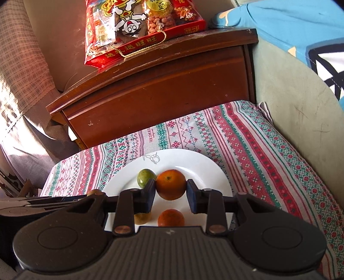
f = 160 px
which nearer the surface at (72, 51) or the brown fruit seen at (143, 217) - the brown fruit seen at (143, 217)
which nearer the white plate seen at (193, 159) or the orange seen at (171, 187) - the orange
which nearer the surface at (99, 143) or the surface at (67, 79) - the surface at (99, 143)
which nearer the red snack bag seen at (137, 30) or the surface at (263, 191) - the surface at (263, 191)
